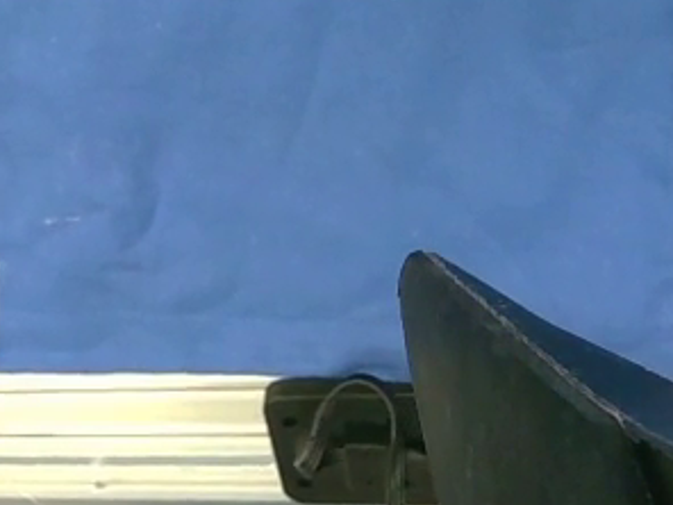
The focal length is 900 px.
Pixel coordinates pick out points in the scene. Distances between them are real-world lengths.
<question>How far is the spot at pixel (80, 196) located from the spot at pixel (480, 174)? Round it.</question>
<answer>It comes to 13 cm.</answer>
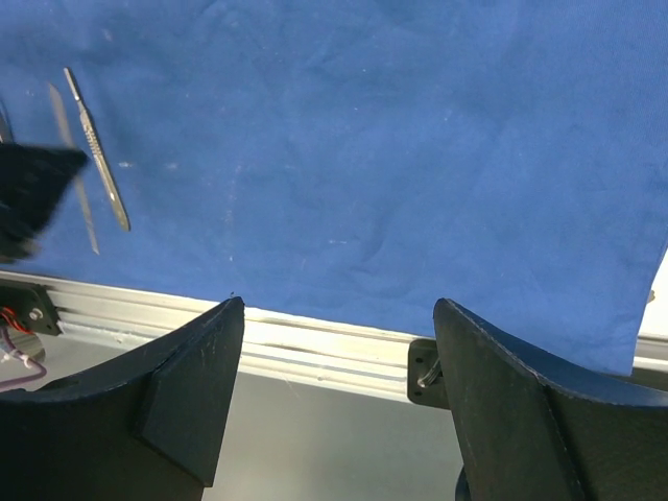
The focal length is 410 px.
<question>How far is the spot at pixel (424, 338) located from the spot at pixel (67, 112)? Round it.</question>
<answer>It comes to 34 cm.</answer>
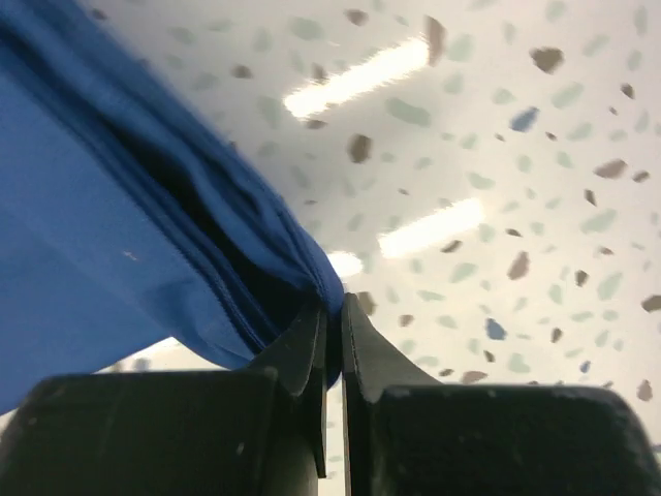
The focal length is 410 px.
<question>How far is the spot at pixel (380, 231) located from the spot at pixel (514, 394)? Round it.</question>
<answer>It comes to 26 cm.</answer>
